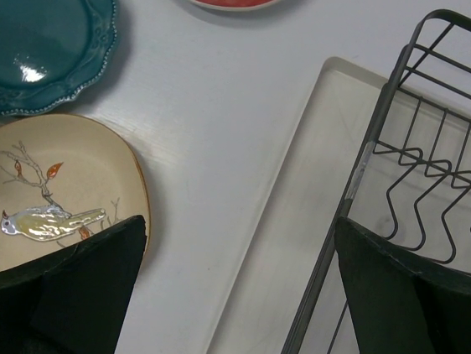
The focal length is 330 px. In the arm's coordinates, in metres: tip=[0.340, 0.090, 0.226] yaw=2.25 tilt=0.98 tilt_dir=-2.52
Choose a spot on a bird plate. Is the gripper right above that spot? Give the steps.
Bird plate: pixel (58, 178)
Going straight down, the gripper lands at: (232, 219)
Offset right in the image ≈ -0.187 m
Offset up in the image ≈ 0.043 m
Image right, in the arm's axes = (cos(yaw), sin(yaw)) = (cos(2.25), sin(2.25)) = (-0.628, 0.778)
Image up, in the arm's axes = (-sin(yaw), cos(yaw)) = (-0.778, -0.628)
Move = offset right × image right + offset up × image up = -0.187 × (-0.628, 0.778) + 0.043 × (-0.778, -0.628) = (0.084, -0.172) m
Goal = tip + move = (0.340, 0.090) + (0.084, -0.172) = (0.424, -0.082) m
Distance to move = √(0.084² + (-0.172)²) = 0.191 m
Lined up (within 0.02 m)? 0.191 ≥ 0.02, so no
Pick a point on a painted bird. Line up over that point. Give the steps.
Painted bird: pixel (47, 222)
Going straight down, the gripper lands at: (232, 219)
Offset right in the image ≈ -0.197 m
Offset up in the image ≈ -0.004 m
Image right, in the arm's axes = (cos(yaw), sin(yaw)) = (cos(2.25), sin(2.25)) = (-0.628, 0.778)
Image up, in the arm's axes = (-sin(yaw), cos(yaw)) = (-0.778, -0.628)
Move = offset right × image right + offset up × image up = -0.197 × (-0.628, 0.778) + (-0.004) × (-0.778, -0.628) = (0.127, -0.151) m
Goal = tip + move = (0.340, 0.090) + (0.127, -0.151) = (0.467, -0.061) m
Distance to move = √(0.127² + (-0.151)²) = 0.197 m
Already lined up (within 0.02 m)? 0.197 ≥ 0.02, so no
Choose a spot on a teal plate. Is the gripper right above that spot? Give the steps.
Teal plate: pixel (47, 35)
Going straight down, the gripper lands at: (232, 219)
Offset right in the image ≈ -0.203 m
Offset up in the image ≈ 0.199 m
Image right, in the arm's axes = (cos(yaw), sin(yaw)) = (cos(2.25), sin(2.25)) = (-0.628, 0.778)
Image up, in the arm's axes = (-sin(yaw), cos(yaw)) = (-0.778, -0.628)
Move = offset right × image right + offset up × image up = -0.203 × (-0.628, 0.778) + 0.199 × (-0.778, -0.628) = (-0.027, -0.283) m
Goal = tip + move = (0.340, 0.090) + (-0.027, -0.283) = (0.313, -0.193) m
Distance to move = √((-0.027)² + (-0.283)²) = 0.284 m
Lined up (within 0.02 m)? 0.284 ≥ 0.02, so no
